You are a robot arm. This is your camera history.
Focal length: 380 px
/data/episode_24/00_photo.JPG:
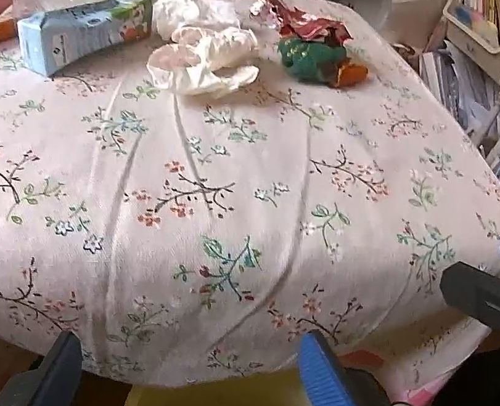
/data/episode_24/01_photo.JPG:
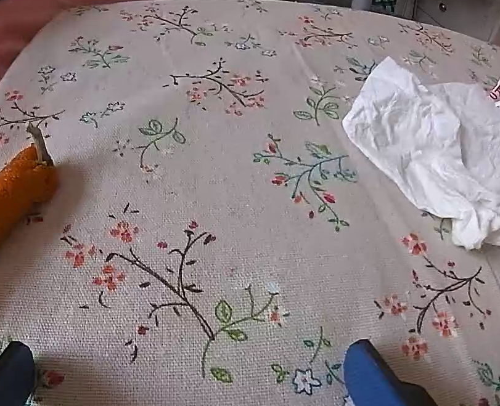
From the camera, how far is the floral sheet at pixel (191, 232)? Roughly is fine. 138 mm
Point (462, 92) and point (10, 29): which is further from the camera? point (10, 29)
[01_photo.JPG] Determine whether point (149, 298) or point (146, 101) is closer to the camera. point (149, 298)
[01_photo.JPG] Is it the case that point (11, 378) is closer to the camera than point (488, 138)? yes
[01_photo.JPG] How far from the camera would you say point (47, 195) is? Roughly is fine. 137 mm
